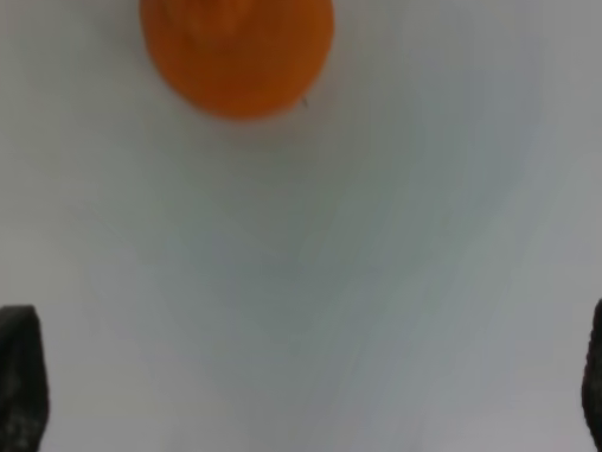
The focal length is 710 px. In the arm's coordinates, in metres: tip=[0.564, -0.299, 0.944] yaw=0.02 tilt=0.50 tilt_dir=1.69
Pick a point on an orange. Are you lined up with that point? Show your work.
Orange: at (236, 2)
Spot straight below the gripper: (320, 289)
Error right in the picture ≈ -0.030 m
Error up in the picture ≈ 0.109 m
Picture right, in the arm's axes = (cos(yaw), sin(yaw)) = (cos(0.02), sin(0.02)) = (1.000, 0.020)
Picture up, in the arm's axes = (-sin(yaw), cos(yaw)) = (-0.020, 1.000)
Move = error right · picture right + error up · picture up = -0.030 · (1.000, 0.020) + 0.109 · (-0.020, 1.000) = (-0.032, 0.108) m
New position = tip + move = (0.564, -0.299) + (-0.032, 0.108) = (0.532, -0.191) m
Distance to move = √((-0.032)² + 0.108²) = 0.113 m
Lined up (within 0.02 m)? 0.113 ≥ 0.02, so no
